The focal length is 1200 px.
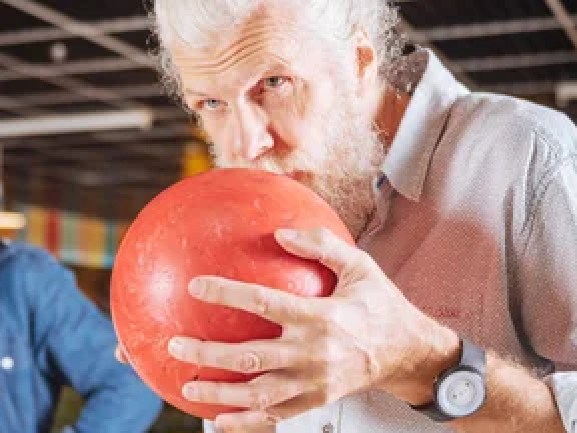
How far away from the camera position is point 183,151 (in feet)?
40.8

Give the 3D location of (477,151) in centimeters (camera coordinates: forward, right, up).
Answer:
(157, 24, 8)

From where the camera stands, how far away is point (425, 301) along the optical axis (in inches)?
62.4

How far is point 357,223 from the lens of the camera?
1766mm

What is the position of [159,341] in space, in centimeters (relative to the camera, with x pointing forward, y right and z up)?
(132, -14, -14)

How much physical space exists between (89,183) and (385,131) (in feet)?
42.9

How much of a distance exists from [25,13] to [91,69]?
1.52 metres

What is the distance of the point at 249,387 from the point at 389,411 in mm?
529

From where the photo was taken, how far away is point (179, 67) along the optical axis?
1.68 m

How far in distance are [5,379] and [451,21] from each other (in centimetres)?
492

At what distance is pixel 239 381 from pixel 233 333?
0.16 feet

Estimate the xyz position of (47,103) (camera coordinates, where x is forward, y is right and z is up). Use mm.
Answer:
(9435, -1921, 903)

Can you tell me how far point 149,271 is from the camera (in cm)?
135

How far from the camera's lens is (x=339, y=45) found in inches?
67.5

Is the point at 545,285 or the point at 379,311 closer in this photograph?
the point at 379,311

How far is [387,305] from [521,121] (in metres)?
0.49

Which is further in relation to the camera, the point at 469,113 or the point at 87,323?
the point at 87,323

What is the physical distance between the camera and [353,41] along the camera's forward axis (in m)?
1.75

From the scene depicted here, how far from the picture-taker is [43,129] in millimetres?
8494

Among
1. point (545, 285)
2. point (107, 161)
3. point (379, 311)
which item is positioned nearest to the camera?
point (379, 311)

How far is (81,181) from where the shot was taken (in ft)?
47.3

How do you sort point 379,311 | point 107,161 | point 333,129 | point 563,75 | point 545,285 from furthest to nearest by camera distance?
point 107,161
point 563,75
point 333,129
point 545,285
point 379,311

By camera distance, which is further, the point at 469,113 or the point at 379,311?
the point at 469,113
